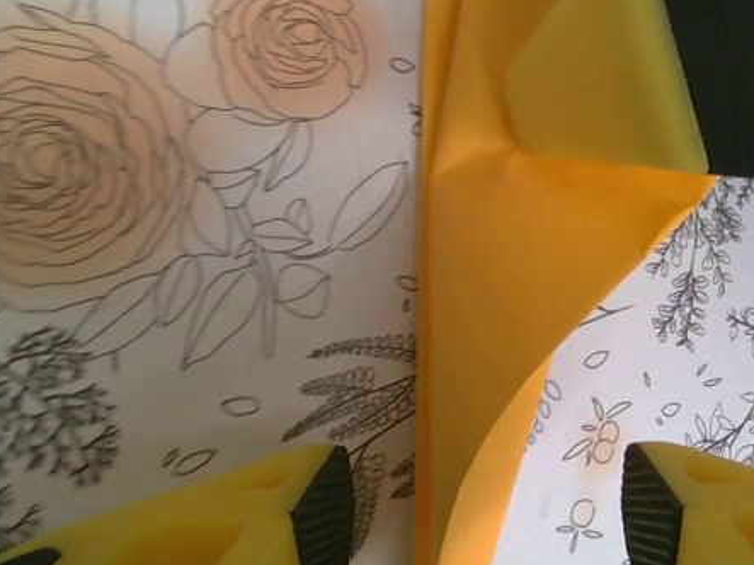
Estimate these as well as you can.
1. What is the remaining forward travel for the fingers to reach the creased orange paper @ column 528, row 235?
4.0 cm.
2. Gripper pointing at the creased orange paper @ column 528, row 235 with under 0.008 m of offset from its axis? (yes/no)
no
